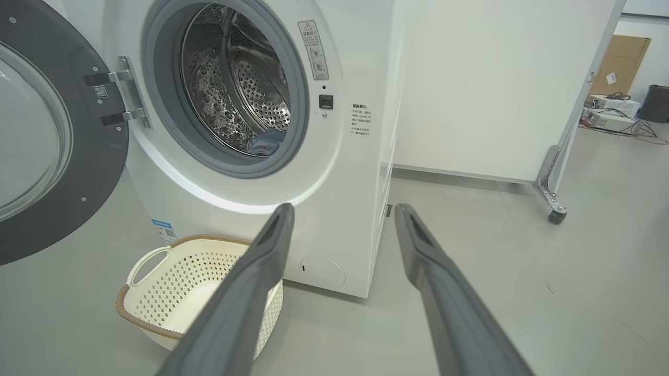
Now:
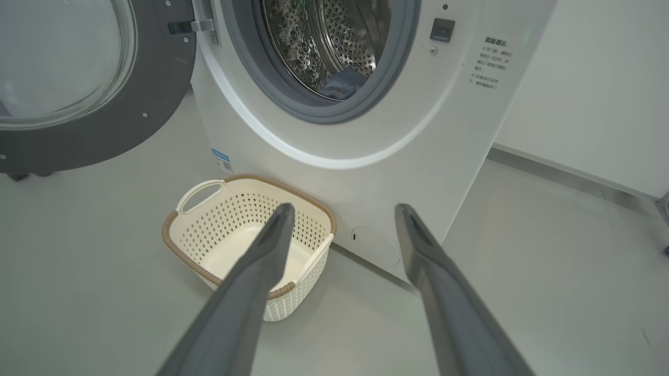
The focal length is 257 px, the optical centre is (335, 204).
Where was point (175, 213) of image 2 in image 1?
[127, 287]
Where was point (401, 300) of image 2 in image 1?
[356, 313]
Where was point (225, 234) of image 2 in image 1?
[179, 297]
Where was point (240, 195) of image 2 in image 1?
[188, 257]
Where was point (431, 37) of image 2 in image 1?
[320, 107]
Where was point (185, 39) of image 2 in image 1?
[118, 128]
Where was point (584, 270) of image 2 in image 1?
[494, 250]
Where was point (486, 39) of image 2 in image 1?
[353, 105]
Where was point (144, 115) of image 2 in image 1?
[83, 199]
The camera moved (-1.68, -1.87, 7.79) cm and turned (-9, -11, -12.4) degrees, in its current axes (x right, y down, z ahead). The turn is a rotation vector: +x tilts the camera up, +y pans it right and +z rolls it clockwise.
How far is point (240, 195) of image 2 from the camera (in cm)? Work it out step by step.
Same point in image 1: (188, 257)
Lens distortion: small
With the camera's turn undone = (188, 257) rotated by (9, 11, 12.4) degrees = (246, 189)
Shift in x = 246 - 240 = 6 px, too small to triangulate
Depth by eye ~ 53.7 cm
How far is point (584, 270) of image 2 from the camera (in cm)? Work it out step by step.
Same point in image 1: (494, 250)
Lens distortion: too large to triangulate
Depth by eye ~ 55.6 cm
